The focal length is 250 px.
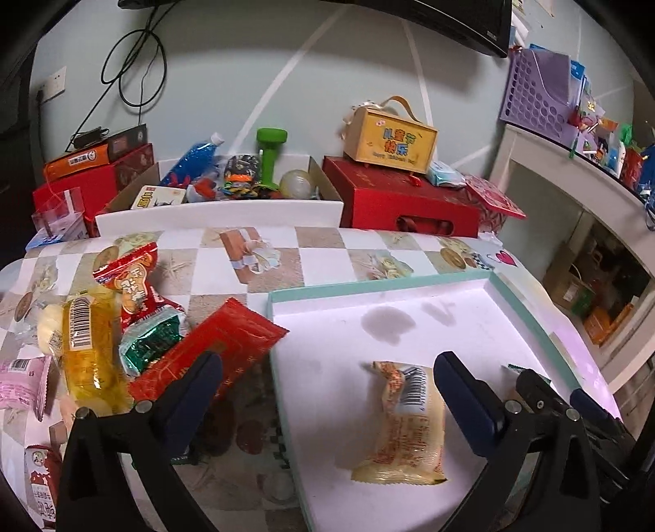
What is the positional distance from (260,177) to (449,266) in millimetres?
444

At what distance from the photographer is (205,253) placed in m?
0.271

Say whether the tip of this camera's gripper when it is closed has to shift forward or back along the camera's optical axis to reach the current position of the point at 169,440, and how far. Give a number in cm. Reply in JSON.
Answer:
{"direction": "back", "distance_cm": 7.5}

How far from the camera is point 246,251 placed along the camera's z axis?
0.286 metres

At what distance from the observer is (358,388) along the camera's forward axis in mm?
187

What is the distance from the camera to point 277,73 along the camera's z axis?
43.2 centimetres

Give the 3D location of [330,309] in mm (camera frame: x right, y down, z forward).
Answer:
(5, 27, 247)

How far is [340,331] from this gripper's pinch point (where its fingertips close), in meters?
0.102

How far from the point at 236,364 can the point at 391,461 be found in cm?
11.6

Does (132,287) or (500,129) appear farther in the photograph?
(500,129)

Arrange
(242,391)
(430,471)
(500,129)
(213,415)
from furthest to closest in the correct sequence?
1. (500,129)
2. (242,391)
3. (213,415)
4. (430,471)

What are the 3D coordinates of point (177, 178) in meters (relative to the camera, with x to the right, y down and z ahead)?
(-0.334, -0.232, 0.457)

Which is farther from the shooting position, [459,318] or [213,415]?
[459,318]

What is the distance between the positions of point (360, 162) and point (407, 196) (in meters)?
0.206

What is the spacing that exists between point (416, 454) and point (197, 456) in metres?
0.143

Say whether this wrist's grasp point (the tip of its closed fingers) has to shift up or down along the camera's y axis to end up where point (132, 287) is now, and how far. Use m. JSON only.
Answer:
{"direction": "up", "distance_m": 0.030}

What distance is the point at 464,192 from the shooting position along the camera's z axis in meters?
0.557

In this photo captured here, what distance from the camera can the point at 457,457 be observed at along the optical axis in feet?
0.461

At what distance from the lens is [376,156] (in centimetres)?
52.9

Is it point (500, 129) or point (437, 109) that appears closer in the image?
point (437, 109)

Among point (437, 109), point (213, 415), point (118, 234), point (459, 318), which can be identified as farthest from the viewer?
point (437, 109)

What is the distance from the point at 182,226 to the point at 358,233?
256mm

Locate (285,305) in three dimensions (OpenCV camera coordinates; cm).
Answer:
(-3.7, 2.2, 23.1)

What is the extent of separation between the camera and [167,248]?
0.862 ft

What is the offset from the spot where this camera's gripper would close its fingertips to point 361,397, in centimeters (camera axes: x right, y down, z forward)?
(2.8, 5.6, 5.1)

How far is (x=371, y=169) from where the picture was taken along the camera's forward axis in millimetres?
543

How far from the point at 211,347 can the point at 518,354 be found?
0.312 metres
